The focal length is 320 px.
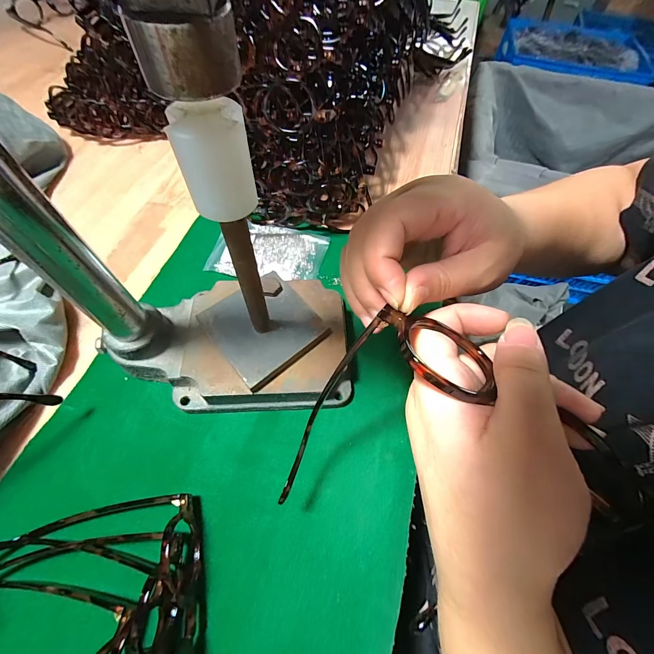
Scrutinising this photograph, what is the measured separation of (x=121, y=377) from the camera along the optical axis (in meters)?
0.273

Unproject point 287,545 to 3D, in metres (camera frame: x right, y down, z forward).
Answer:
(-0.027, 0.153, 0.224)

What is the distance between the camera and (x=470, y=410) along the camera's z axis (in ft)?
0.403

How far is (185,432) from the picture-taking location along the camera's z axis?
25.6 cm

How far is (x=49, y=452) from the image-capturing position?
24.5cm

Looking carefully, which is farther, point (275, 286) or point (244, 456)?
point (275, 286)

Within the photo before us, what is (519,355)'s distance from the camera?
0.131 metres

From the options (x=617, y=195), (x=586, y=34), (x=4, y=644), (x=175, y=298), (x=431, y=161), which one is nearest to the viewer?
(x=4, y=644)

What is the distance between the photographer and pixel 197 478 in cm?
24.0

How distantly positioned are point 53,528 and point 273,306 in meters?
0.216

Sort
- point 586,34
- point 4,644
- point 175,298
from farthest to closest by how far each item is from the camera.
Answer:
point 586,34, point 175,298, point 4,644

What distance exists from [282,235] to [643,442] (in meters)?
0.331

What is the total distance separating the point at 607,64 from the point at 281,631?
7.696 ft

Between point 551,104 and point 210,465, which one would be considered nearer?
point 210,465

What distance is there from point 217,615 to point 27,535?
13.8cm

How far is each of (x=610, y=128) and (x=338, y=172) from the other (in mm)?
1063

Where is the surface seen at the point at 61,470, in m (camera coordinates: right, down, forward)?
(-0.198, 0.107, 0.239)

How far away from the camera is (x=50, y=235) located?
16.4cm

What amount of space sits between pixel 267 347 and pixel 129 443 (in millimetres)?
131

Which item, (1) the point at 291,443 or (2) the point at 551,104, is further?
(2) the point at 551,104

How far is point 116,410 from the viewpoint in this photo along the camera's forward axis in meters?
0.261

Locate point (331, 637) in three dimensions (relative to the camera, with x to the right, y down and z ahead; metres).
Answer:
(0.003, 0.193, 0.199)

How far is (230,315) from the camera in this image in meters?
0.261
